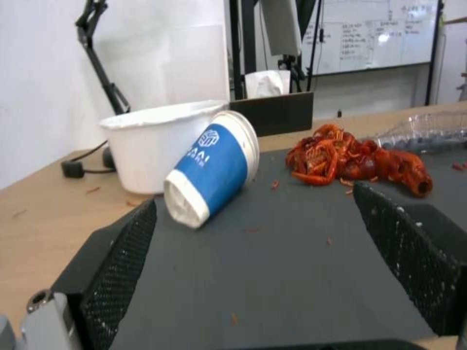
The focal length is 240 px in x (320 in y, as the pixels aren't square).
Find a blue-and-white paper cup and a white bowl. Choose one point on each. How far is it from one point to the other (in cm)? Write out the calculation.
Blue-and-white paper cup: at (214, 167), depth: about 29.5 cm
White bowl: at (155, 141), depth: about 34.0 cm
Offset in the image plane: about 9.3 cm
Depth offset = 34.0 - 29.5 = 4.5 cm
Straight-line distance = sqrt(offset in the image plane^2 + depth offset^2) = sqrt(9.3^2 + 4.5^2) = 10.3 cm
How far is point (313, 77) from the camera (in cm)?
256.9
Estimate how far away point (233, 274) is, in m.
0.218
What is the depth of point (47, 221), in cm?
35.2
